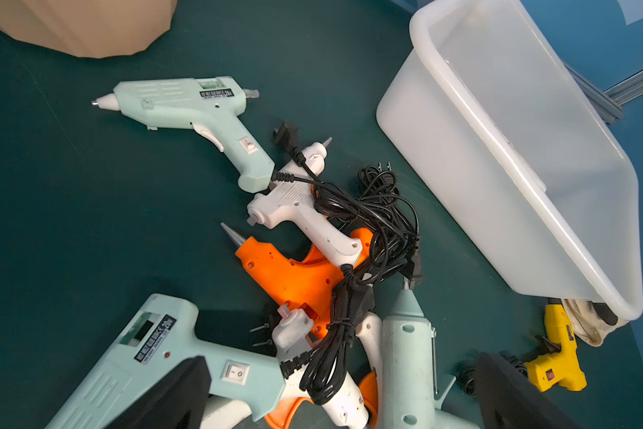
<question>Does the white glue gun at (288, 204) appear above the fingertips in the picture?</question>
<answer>yes</answer>
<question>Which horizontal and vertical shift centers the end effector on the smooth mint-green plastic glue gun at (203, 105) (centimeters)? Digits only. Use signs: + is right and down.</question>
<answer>(-11.7, -5.2)</answer>
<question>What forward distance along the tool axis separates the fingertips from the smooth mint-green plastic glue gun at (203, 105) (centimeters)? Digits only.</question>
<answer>17.6</answer>
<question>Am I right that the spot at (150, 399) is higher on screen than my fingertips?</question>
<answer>no</answer>
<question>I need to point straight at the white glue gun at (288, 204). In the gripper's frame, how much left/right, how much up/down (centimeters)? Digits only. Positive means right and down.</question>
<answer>(-4.8, 2.0)</answer>
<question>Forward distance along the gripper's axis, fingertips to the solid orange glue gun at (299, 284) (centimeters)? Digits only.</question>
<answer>11.1</answer>
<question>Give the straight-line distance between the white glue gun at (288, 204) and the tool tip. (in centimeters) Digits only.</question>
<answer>15.7</answer>
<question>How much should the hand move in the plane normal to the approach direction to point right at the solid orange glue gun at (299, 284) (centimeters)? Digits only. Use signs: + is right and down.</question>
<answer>(-3.7, 7.0)</answer>
